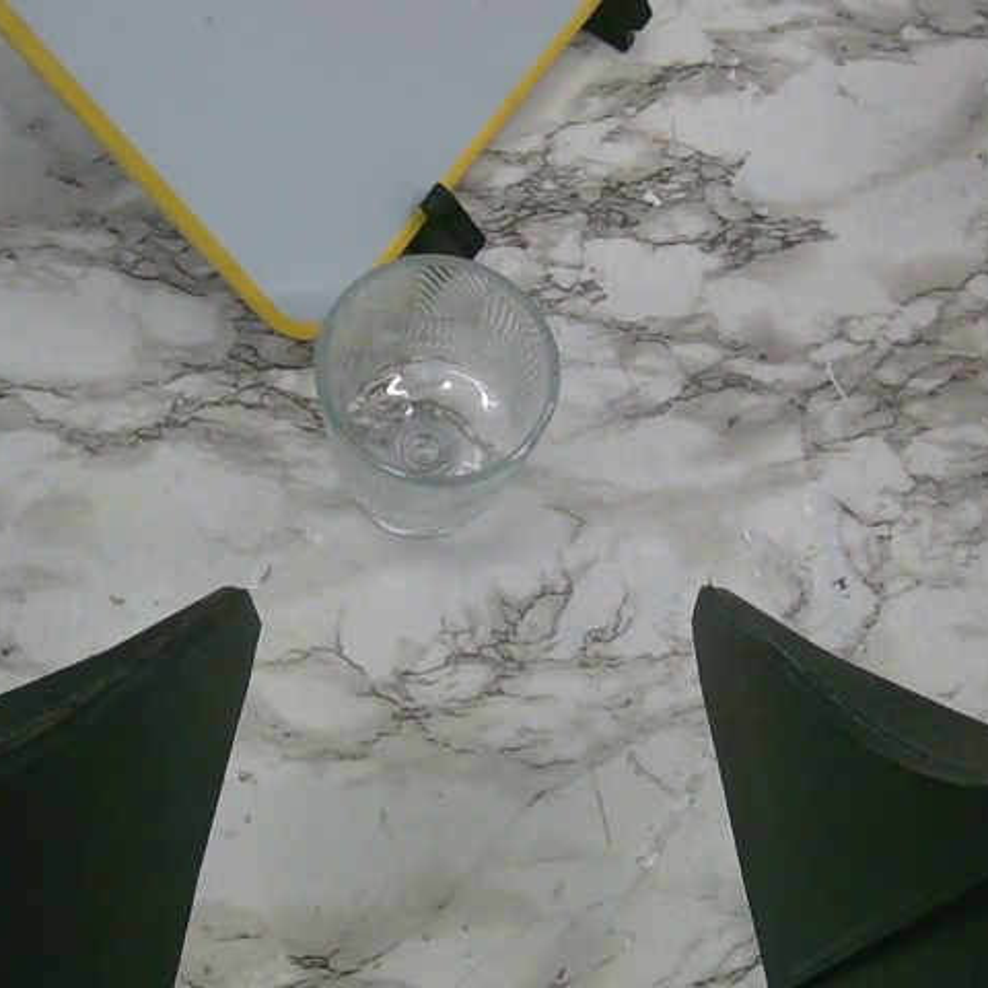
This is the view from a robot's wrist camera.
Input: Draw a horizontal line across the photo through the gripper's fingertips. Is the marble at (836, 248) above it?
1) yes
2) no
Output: 1) yes
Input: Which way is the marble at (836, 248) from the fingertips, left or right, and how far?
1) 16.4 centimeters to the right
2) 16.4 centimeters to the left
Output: 1) 16.4 centimeters to the right
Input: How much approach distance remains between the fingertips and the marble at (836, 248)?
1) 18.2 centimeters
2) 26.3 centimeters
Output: 2) 26.3 centimeters
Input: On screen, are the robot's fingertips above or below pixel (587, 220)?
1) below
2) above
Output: 1) below
